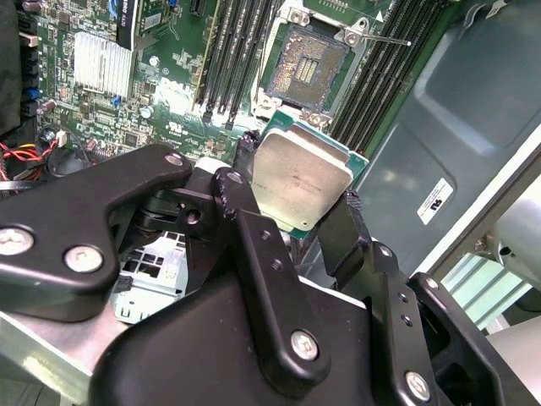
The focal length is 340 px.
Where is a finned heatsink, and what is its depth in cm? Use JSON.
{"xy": [104, 65], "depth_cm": 27.0}
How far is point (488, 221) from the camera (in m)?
0.177
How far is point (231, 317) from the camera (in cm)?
6.9
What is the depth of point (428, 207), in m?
0.223
